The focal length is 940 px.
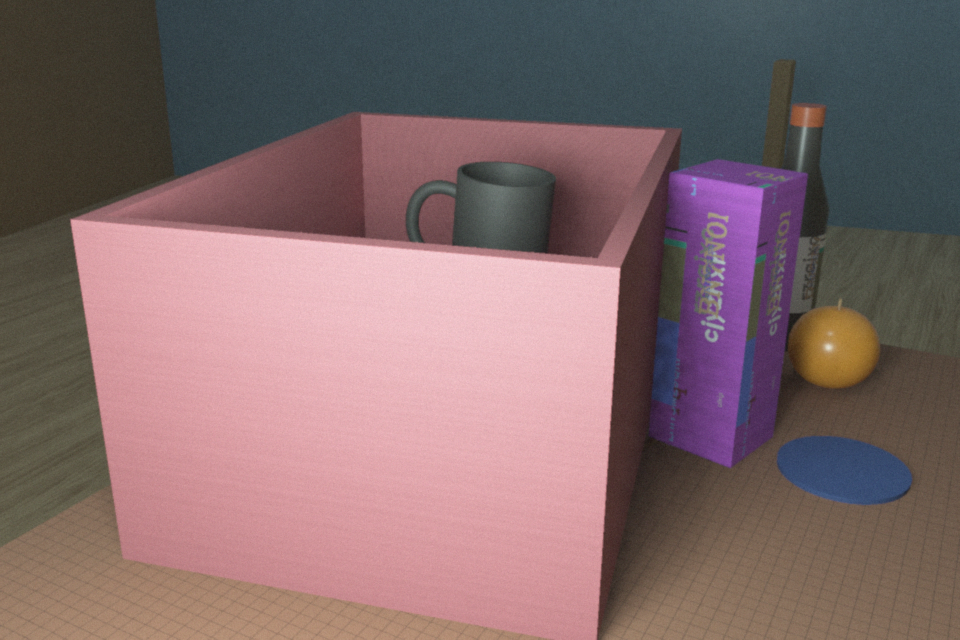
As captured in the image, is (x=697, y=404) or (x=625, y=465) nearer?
(x=625, y=465)

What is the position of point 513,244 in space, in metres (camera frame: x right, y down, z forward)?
(0.023, -0.052, 0.645)

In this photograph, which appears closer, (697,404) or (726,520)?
(726,520)

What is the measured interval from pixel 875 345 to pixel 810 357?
5.5cm

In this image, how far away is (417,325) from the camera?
0.481m

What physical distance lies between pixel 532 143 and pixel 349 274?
1.272 feet

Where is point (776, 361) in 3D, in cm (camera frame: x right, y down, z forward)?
(22.5, 3.2, 71.7)

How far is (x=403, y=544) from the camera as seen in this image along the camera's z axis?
0.532 meters

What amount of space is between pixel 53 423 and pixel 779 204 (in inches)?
84.77

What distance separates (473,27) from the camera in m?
4.286

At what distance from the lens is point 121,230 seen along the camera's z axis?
509 mm

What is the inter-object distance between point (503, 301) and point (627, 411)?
0.461ft

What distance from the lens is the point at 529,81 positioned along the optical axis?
4.299m

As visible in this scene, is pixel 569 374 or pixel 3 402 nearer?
pixel 569 374

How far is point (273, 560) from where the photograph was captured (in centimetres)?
56.2

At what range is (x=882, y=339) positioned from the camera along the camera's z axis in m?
2.912

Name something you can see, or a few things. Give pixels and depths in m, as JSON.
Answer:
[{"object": "box", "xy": [724, 306], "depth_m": 0.671}]

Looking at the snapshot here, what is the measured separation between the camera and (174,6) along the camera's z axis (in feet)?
15.311
